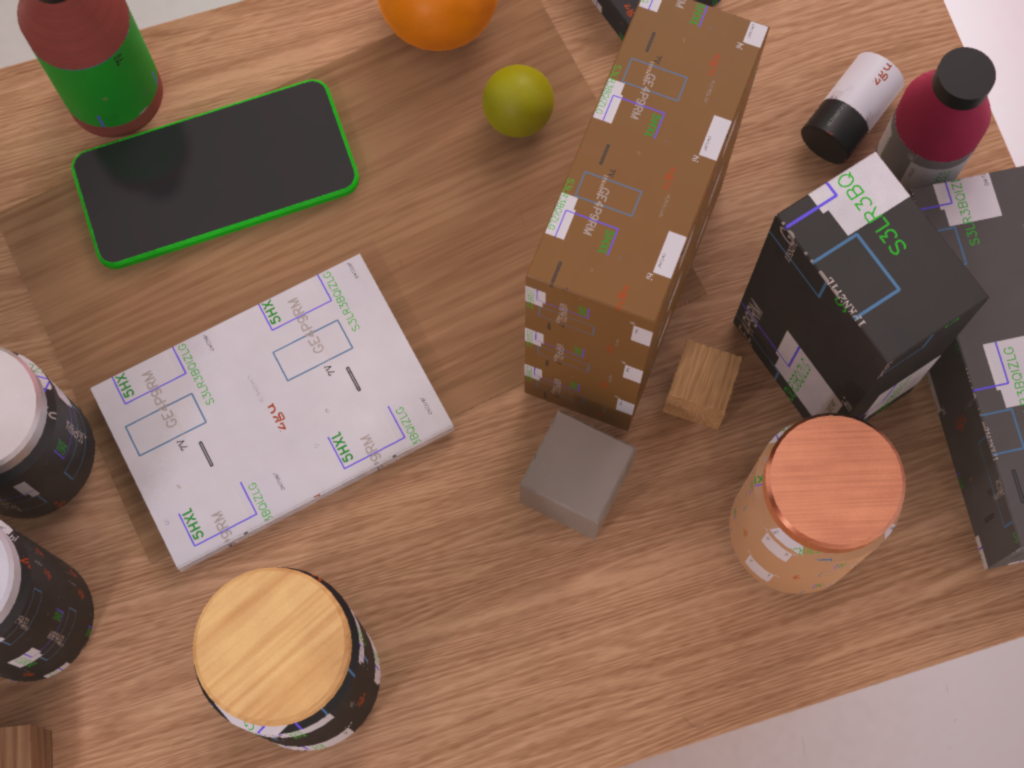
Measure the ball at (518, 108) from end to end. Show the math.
Physical span ~ 4.1 cm
Edges: (518, 65), (518, 136)
Span in pixels = 136 - 65 = 71 px
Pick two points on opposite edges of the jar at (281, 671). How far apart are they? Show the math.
Physical span ~ 7.8 cm
Edges: (251, 731), (326, 582)
Span in pixels = sqrt((326 - 251)**2 + (731 - 582)**2) = 167 px
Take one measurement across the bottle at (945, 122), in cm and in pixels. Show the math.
Physical span ~ 4.8 cm
Edges: (903, 95), (978, 143)
Span in pixels = sqrt((978 - 903)**2 + (143 - 95)**2) = 89 px
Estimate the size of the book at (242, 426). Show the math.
Physical span ~ 17.2 cm
Edges: (135, 480), (408, 343)
Span in pixels = sqrt((408 - 135)**2 + (480 - 343)**2) = 305 px
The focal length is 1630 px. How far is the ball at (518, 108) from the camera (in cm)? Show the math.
Distance = focal length * physical span / span in pixels = 1630 * 4.1 / 71 = 94.1 cm
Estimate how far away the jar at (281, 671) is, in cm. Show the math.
Distance = focal length * physical span / span in pixels = 1630 * 7.8 / 167 = 76.1 cm
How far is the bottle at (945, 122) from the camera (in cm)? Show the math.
Distance = focal length * physical span / span in pixels = 1630 * 4.8 / 89 = 87.9 cm
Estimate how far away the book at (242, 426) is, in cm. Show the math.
Distance = focal length * physical span / span in pixels = 1630 * 17.2 / 305 = 91.9 cm
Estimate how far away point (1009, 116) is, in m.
1.721
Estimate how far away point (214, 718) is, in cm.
89.5
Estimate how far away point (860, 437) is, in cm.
80.5
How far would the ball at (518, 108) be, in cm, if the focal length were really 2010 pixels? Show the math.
Distance = focal length * physical span / span in pixels = 2010 * 4.1 / 71 = 116.1 cm
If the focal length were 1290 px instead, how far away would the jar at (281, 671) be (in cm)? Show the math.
Distance = focal length * physical span / span in pixels = 1290 * 7.8 / 167 = 60.3 cm
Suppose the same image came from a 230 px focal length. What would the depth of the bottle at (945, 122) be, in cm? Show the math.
Distance = focal length * physical span / span in pixels = 230 * 4.8 / 89 = 12.4 cm
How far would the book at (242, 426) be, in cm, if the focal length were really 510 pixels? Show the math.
Distance = focal length * physical span / span in pixels = 510 * 17.2 / 305 = 28.8 cm
